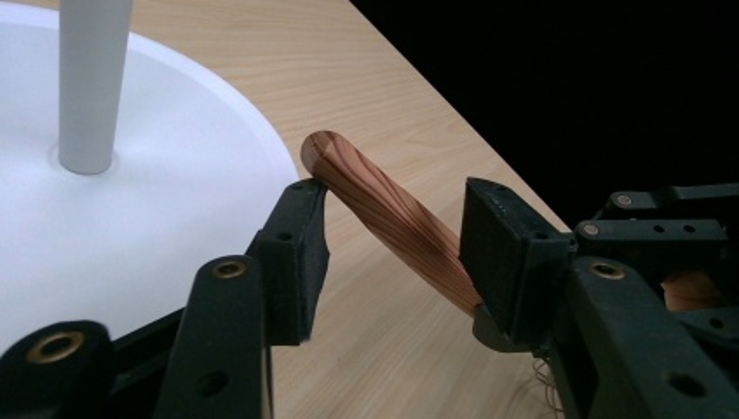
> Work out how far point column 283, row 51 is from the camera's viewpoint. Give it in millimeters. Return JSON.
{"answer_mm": 329}
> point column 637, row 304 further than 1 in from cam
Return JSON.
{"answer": true}
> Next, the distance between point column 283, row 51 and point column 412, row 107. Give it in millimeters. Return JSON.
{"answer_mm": 143}
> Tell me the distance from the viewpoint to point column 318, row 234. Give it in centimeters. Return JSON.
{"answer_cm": 9.5}
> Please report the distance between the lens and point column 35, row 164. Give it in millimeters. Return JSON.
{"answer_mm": 154}
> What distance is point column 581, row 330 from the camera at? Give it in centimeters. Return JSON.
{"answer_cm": 6.4}
